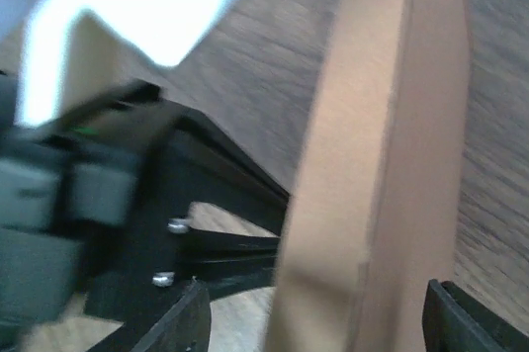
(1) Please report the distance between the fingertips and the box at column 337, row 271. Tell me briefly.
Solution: The distance from the fingertips to the box at column 337, row 271 is 1.5 cm.
